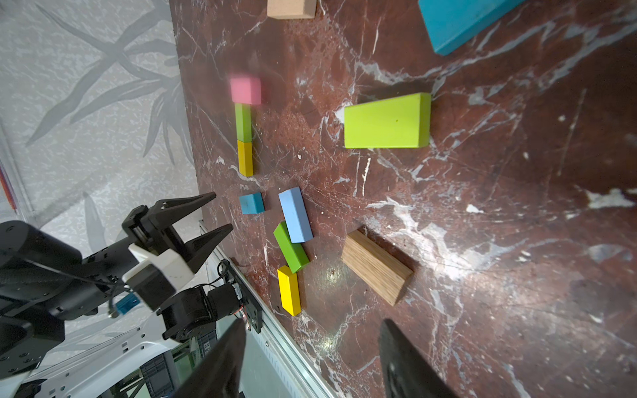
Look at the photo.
How far should I advance the hand so its fingertips are level with the lime green block seen at column 388, row 123? Roughly is fine. Write numbers in words. Answer: Nine centimetres.
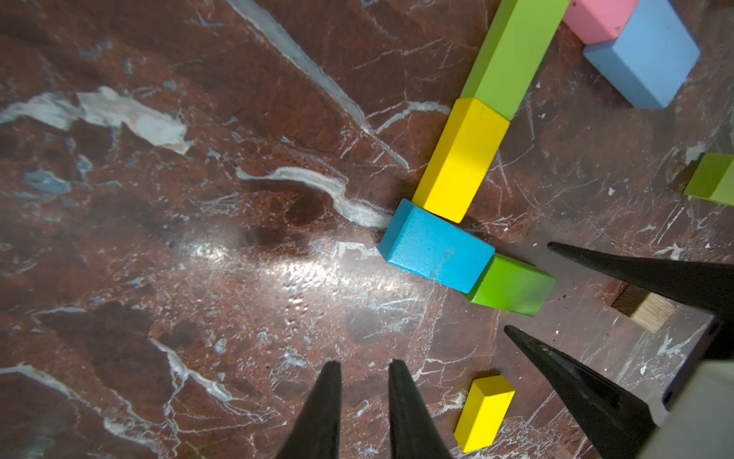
How far should I advance the hand so its fingertips are level with the pink block seen at column 597, row 20? Roughly is fine. Write numbers in words. Answer: Eight centimetres.
